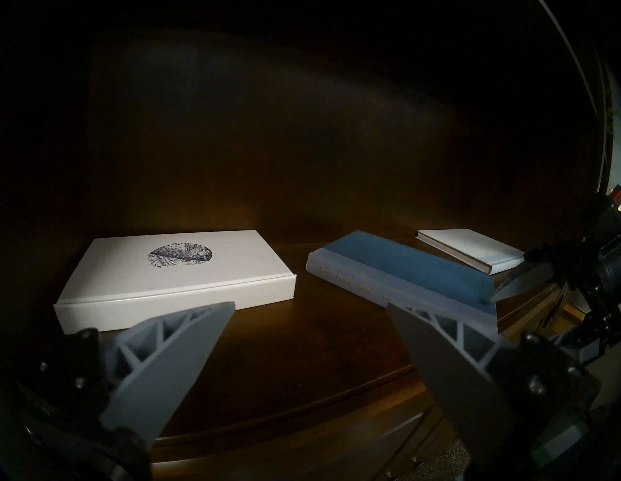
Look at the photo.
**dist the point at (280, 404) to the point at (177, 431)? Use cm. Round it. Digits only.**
7

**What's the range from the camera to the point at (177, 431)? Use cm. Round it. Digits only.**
13

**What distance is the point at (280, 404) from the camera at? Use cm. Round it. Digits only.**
16

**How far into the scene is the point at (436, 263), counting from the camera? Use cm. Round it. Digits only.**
35

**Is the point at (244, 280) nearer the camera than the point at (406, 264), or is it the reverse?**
point at (244, 280)

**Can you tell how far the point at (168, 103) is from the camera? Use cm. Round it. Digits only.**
27

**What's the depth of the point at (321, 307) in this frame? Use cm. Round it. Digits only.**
27

